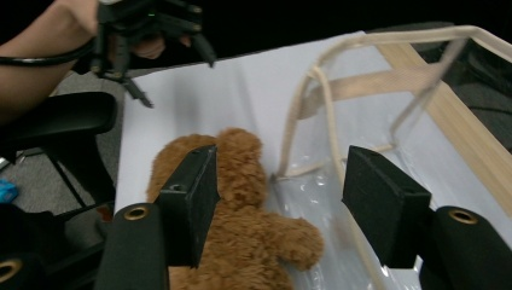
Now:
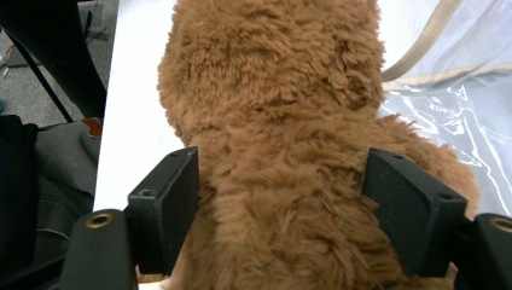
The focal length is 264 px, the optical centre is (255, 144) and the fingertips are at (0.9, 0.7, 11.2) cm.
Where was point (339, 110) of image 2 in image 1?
[227, 212]
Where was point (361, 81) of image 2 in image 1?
[243, 194]
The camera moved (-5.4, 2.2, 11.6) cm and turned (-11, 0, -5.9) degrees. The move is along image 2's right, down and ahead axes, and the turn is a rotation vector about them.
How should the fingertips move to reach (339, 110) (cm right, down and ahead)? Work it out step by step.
Same point in image 1: (227, 212)
Lens distortion: small
With the camera's turn undone = (227, 212) rotated by (11, 0, 5.9) degrees = (224, 157)
Parallax in x = 224 - 339 = -115 px
Pixels from centre = 224 - 255 = -31 px
Depth = (focal length * move right - pixels from centre * move ahead) / parallax = (264 * (-5.4) - (-31) * 11.6) / (-115) = (-1425.6 - (-359.6)) / (-115) = -1066 / (-115) = 9.3 cm
Right of the camera = (x - centre x) * depth / focal length = (339 - 255) * 9.3 / 264 = 3.0 cm
Down from the camera = (y - centre y) * depth / focal length = (110 - 144) * 9.3 / 264 = -1.2 cm
Offset = (right, down, depth) - fingertips = (3.0, -1.2, 9.3) - (0.9, 0.7, 11.2) = (2.1, -1.9, -1.9) cm
Would the fingertips close on that exact spot? no
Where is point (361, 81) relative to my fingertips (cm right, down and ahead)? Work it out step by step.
Same point in image 1: (243, 194)
Lens distortion: small
With the camera's turn undone = (243, 194) rotated by (11, 0, 5.9) degrees = (241, 141)
Parallax in x = 241 - 361 = -120 px
Pixels from centre = 241 - 255 = -14 px
Depth = (focal length * move right - pixels from centre * move ahead) / parallax = (264 * (-5.4) - (-14) * 11.6) / (-120) = (-1425.6 - (-162.4)) / (-120) = -1263.2 / (-120) = 10.5 cm
Right of the camera = (x - centre x) * depth / focal length = (361 - 255) * 10.5 / 264 = 4.2 cm
Down from the camera = (y - centre y) * depth / focal length = (81 - 144) * 10.5 / 264 = -2.5 cm
Offset = (right, down, depth) - fingertips = (4.2, -2.5, 10.5) - (0.9, 0.7, 11.2) = (3.3, -3.2, -0.7) cm
Would the fingertips close on that exact spot? no
